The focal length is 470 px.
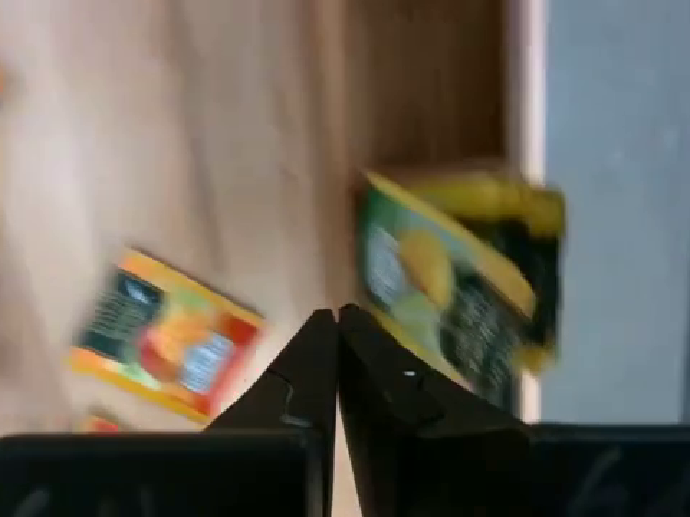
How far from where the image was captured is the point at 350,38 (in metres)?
0.208

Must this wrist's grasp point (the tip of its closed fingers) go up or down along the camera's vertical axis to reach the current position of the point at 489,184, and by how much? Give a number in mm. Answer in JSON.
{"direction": "up", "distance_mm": 43}

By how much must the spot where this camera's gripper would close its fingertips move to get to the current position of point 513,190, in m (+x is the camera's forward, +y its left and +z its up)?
(0.058, -0.058, 0.041)

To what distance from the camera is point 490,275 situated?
0.533 feet

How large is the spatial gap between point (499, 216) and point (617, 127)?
1265 millimetres

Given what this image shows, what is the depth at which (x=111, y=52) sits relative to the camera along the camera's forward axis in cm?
19.1

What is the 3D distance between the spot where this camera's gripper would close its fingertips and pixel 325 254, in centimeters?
12.7

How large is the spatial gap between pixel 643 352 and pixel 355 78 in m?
1.492

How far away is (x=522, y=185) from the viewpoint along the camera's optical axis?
0.551 feet

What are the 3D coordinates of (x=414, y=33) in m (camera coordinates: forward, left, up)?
(0.213, -0.031, 0.101)

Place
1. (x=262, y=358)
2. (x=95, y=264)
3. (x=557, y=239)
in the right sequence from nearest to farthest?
(x=557, y=239), (x=95, y=264), (x=262, y=358)

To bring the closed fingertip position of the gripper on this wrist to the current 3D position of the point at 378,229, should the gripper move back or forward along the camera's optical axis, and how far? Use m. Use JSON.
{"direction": "forward", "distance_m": 0.070}

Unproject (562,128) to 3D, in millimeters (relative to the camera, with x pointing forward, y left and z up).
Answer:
(1187, -527, 317)

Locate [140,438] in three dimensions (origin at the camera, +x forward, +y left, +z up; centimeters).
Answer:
(3.5, 1.6, -1.4)

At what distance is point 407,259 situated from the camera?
17.1cm

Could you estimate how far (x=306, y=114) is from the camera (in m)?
0.217

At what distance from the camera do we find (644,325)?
4.529ft

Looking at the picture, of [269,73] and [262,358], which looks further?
[262,358]

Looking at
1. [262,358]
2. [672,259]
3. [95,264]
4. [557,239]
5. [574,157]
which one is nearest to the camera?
[557,239]

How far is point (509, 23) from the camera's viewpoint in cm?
18.6

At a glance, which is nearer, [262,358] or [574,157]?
[262,358]

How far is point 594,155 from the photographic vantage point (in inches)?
48.26

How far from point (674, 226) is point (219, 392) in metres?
1.455

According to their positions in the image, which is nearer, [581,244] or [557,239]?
[557,239]

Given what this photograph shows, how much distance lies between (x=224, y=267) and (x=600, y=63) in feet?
4.115

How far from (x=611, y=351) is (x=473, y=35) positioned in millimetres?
1397

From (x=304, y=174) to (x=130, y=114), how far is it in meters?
0.083
